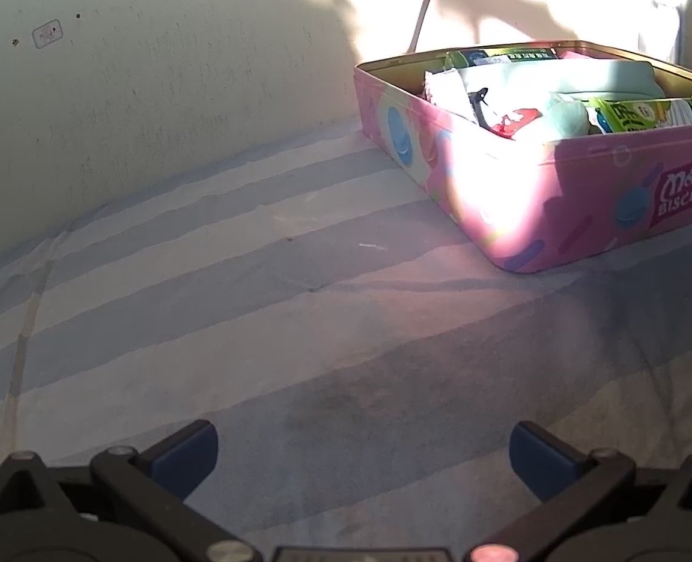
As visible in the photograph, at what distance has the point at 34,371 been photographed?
0.785ft

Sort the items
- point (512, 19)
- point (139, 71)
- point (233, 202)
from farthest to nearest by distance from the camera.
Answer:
point (512, 19) > point (139, 71) > point (233, 202)

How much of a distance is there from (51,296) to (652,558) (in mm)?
394

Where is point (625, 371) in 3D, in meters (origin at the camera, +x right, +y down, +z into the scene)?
(0.120, 0.037, 0.163)

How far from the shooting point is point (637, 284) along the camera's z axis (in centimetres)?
20.1

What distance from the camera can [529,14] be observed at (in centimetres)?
49.3

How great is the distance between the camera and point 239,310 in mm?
243

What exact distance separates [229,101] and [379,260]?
0.320 m

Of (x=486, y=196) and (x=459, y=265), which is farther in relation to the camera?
(x=459, y=265)

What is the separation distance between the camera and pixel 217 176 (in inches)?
16.95

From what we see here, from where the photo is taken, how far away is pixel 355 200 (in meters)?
0.320

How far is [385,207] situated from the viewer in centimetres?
30.3

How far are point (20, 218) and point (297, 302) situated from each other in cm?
43.1

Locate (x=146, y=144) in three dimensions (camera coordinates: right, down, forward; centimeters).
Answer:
(-22.5, -15.8, 45.6)

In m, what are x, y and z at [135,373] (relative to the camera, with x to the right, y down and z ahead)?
(-0.114, 0.048, 0.220)

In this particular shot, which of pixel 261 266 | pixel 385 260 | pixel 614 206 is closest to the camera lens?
pixel 614 206

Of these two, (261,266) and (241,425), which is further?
(261,266)

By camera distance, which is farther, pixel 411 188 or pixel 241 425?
pixel 411 188

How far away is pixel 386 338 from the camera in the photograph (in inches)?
8.12

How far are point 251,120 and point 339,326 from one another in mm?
353

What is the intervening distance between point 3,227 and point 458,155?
524 mm

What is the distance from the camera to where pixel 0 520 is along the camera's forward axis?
5.3 centimetres

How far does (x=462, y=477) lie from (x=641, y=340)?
0.358 ft
